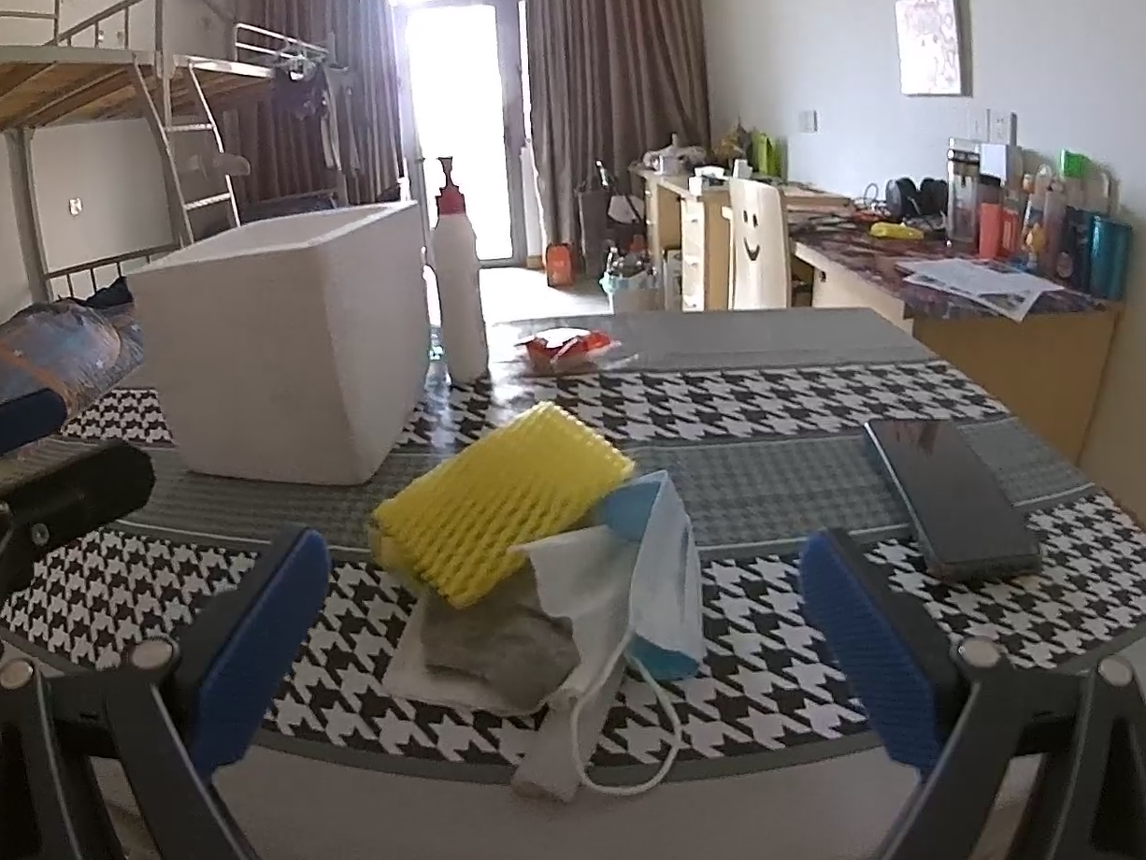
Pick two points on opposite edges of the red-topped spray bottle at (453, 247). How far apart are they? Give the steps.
Real span ≈ 19.9 cm
Opposite edges: (441, 158), (471, 382)
Span in the image = √((471 − 441)² + (382 − 158)²) = 226 px
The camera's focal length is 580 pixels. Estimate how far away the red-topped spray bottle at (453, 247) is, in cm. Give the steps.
Distance = focal length × real span ÷ span in the image = 580 × 19.9 ÷ 226 = 51.1 cm
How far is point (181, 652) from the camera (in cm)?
6.3
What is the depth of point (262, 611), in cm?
7.8
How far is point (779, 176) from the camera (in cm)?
246.9
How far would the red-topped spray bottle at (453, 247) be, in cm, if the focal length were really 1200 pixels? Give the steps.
Distance = focal length × real span ÷ span in the image = 1200 × 19.9 ÷ 226 = 105.7 cm
